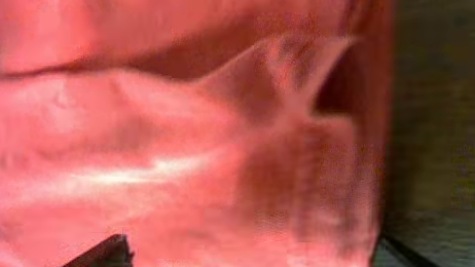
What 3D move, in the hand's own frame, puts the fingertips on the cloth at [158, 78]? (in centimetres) 3 left / 4 up / 4 forward
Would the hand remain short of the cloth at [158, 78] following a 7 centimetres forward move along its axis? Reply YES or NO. NO
